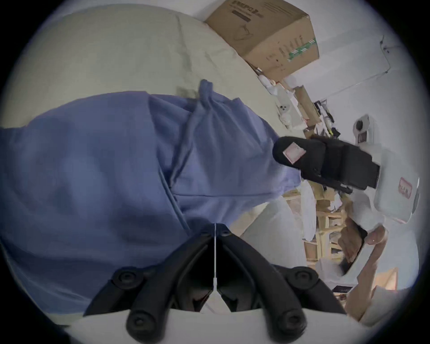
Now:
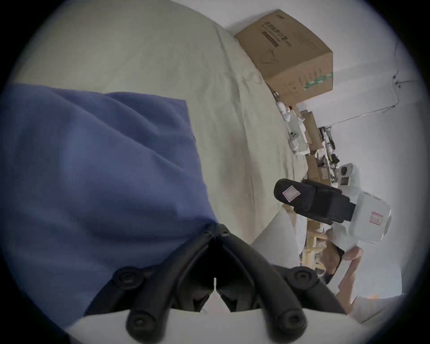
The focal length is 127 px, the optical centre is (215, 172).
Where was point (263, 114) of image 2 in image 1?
[235, 85]
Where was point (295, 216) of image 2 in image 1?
[297, 202]
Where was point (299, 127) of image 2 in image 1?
[289, 100]
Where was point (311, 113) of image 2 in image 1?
[302, 87]
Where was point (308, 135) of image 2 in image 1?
[303, 110]
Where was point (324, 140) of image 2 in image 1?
[321, 114]
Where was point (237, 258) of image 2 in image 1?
on the gripper
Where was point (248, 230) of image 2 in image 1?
hidden
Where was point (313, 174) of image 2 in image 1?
hidden
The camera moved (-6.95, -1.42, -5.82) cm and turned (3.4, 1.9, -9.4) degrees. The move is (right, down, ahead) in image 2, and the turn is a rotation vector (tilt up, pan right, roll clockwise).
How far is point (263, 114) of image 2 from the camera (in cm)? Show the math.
Match in image 1: (235, 85)
Lens distortion: too large to triangulate
Depth ~ 34.4 cm
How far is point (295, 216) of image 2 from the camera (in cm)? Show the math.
Match in image 1: (297, 202)
Lens distortion: too large to triangulate
Depth ~ 48.4 cm
